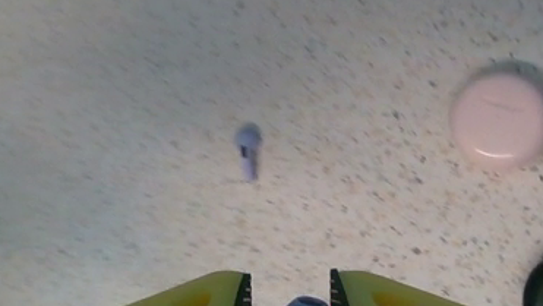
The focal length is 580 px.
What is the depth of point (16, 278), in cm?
43.4
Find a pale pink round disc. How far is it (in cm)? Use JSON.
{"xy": [502, 113], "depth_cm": 27.9}
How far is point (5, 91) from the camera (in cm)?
49.5
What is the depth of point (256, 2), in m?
0.389
